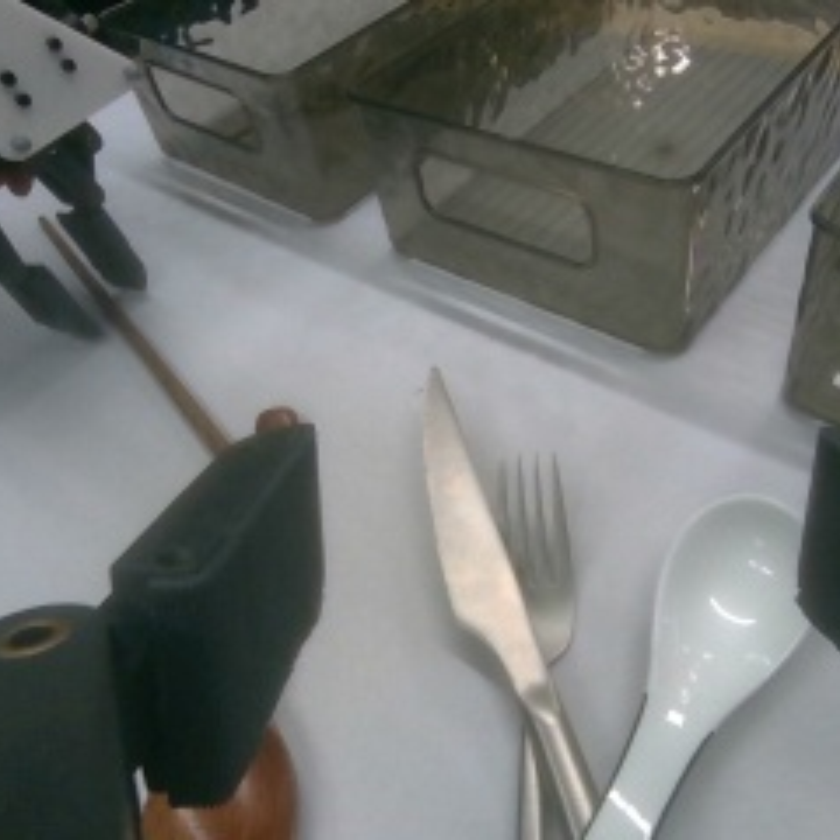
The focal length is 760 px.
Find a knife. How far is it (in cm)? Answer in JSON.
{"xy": [484, 593], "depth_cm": 21.9}
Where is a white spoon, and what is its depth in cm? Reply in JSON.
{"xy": [726, 617], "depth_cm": 20.7}
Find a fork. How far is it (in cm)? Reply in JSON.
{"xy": [533, 498], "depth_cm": 25.6}
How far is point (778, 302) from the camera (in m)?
0.30
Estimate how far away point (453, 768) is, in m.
0.20
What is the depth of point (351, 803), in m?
0.20
